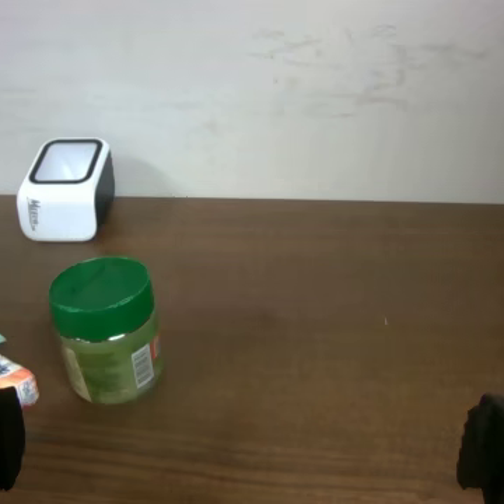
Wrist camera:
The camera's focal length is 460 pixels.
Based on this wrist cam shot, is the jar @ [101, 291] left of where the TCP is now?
yes
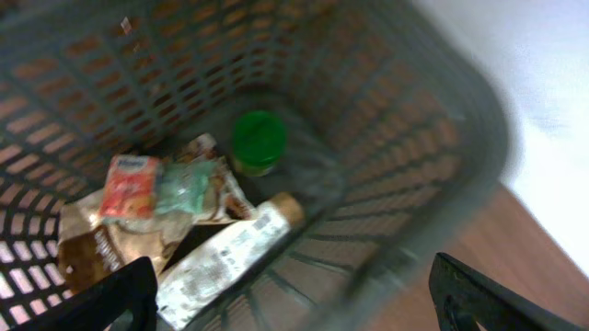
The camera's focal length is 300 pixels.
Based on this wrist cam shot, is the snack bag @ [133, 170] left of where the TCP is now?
yes
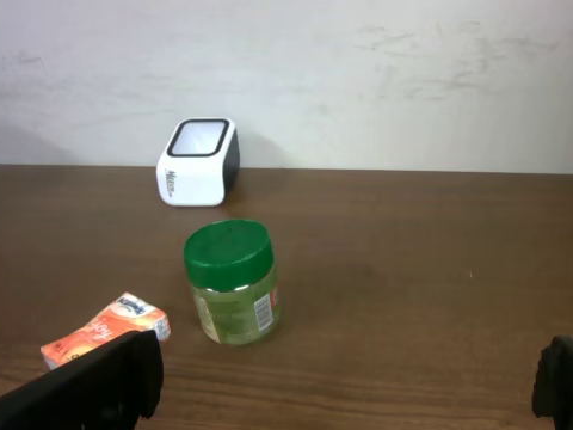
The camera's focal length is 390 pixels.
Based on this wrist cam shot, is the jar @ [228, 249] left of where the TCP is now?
yes
